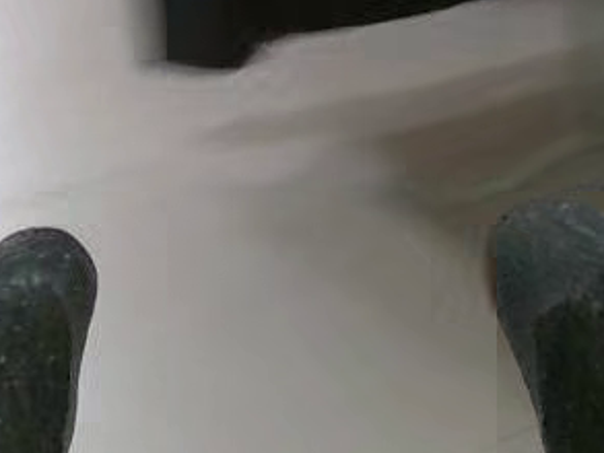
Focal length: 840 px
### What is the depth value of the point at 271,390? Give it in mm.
905

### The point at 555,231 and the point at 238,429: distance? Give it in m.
0.820

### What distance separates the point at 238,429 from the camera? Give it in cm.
88.2

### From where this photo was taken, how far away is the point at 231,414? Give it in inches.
35.0

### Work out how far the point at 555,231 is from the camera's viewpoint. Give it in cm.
9.4

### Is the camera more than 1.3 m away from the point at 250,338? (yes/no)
No

